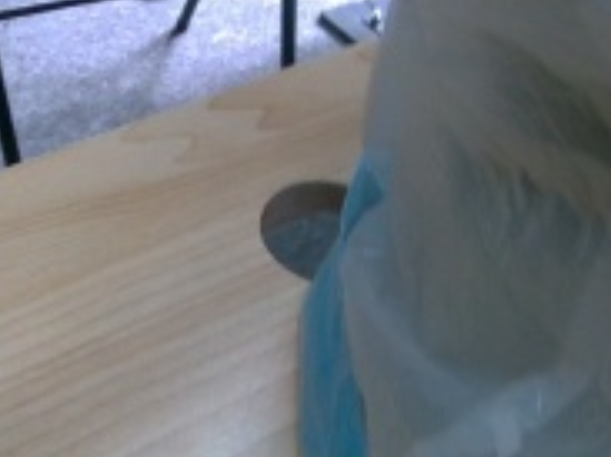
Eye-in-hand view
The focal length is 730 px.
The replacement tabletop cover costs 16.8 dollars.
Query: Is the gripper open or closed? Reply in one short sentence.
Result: I can't tell, because no gripper fingers can be clearly made out.
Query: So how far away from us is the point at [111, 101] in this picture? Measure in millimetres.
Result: Approximately 1198 millimeters
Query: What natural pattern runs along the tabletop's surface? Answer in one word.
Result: Woodgrain
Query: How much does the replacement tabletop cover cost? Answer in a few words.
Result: 16.8 dollars
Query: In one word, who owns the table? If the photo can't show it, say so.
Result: Unknown
